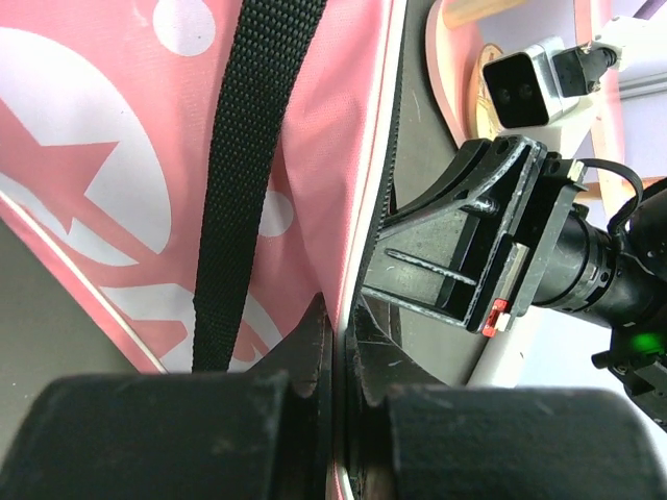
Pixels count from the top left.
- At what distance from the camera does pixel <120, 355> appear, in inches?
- 9.3 inches
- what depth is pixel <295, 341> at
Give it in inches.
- 3.9 inches
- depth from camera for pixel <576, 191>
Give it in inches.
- 7.7 inches
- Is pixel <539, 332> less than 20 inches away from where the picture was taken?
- No
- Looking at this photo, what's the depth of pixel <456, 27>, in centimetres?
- 52.8 centimetres
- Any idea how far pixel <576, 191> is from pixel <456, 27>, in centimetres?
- 42.5 centimetres
